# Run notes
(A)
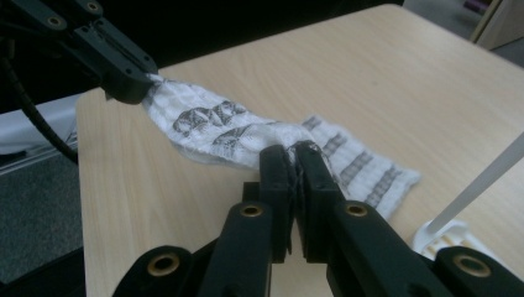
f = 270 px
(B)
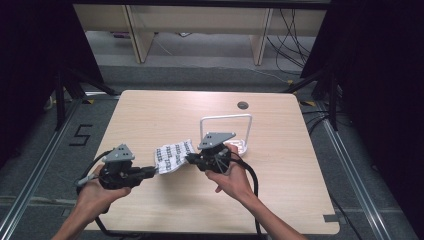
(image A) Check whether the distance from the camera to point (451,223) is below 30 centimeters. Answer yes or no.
Yes.
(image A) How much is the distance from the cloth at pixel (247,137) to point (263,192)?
3.9 centimeters.
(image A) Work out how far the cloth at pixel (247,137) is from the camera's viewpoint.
11.2 centimeters.
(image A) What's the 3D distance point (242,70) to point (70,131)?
121.8 centimeters.
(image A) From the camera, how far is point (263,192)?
7.7 centimeters.
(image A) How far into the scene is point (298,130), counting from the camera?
10.9 centimeters.
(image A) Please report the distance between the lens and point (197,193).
27.2 centimeters.
